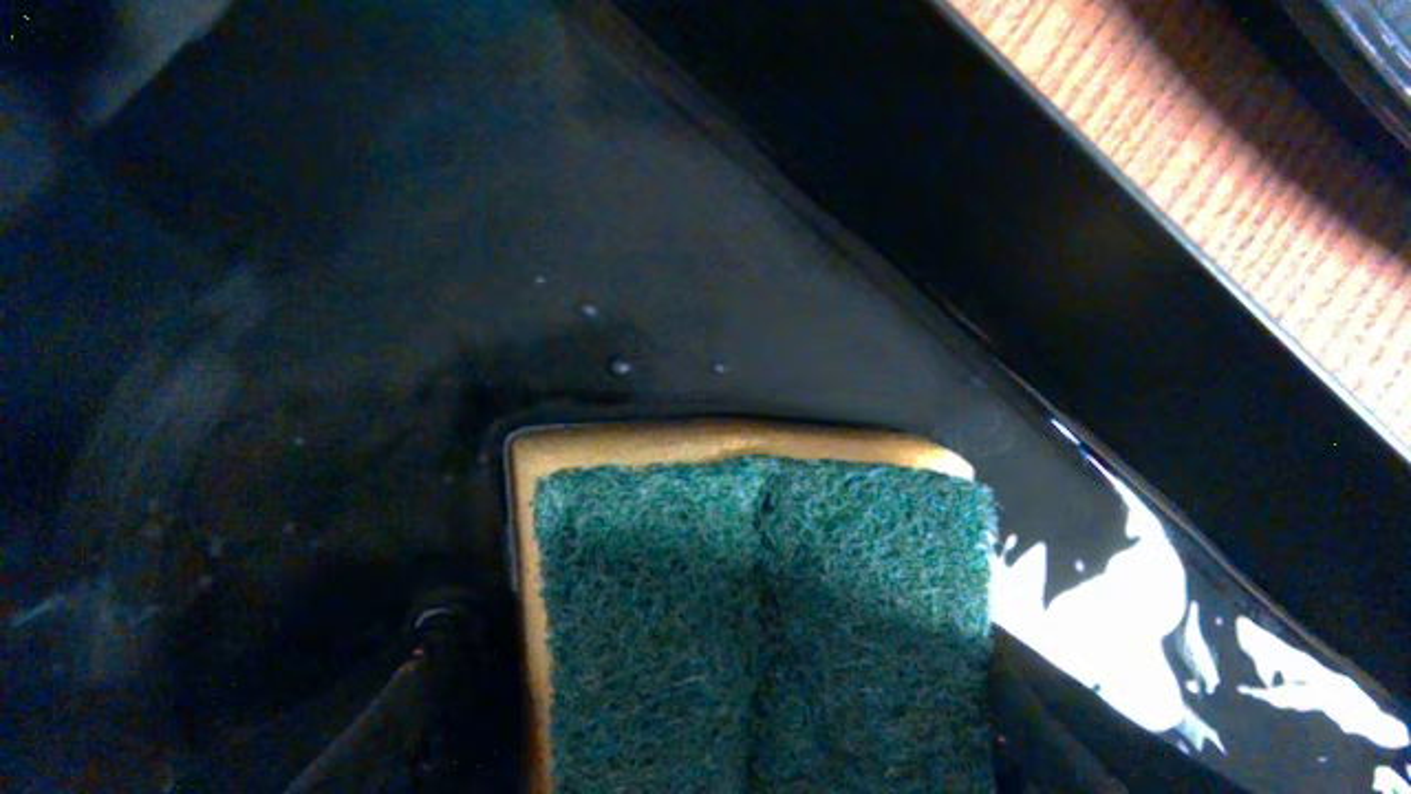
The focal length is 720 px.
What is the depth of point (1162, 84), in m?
0.12
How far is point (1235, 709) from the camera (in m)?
0.12
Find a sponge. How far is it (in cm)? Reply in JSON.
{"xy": [752, 585], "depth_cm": 7.7}
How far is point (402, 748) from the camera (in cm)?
7.4
